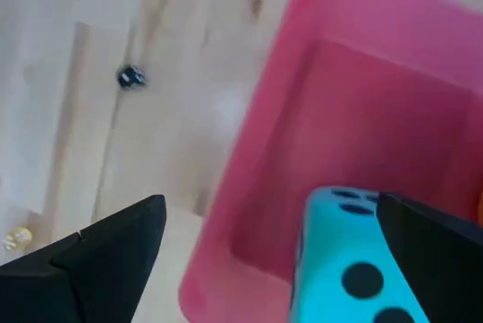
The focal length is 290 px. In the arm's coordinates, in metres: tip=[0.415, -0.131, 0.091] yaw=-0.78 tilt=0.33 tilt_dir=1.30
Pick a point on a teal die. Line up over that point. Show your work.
Teal die: at (351, 260)
Where the gripper would land: (289, 177)
Error right in the image ≈ 0.030 m
Error up in the image ≈ -0.024 m
Image right, in the arm's axes = (cos(yaw), sin(yaw)) = (cos(-0.78), sin(-0.78)) = (0.711, -0.703)
Image up, in the arm's axes = (-sin(yaw), cos(yaw)) = (0.703, 0.711)
Move = error right * image right + error up * image up = 0.030 * (0.711, -0.703) + (-0.024) * (0.703, 0.711) = (0.004, -0.038) m
Target = tip + move = (0.415, -0.131) + (0.004, -0.038) = (0.419, -0.169) m
Distance to move = sqrt(0.004^2 + (-0.038)^2) = 0.038 m
Already lined up (within 0.02 m)? 0.038 >= 0.02, so no
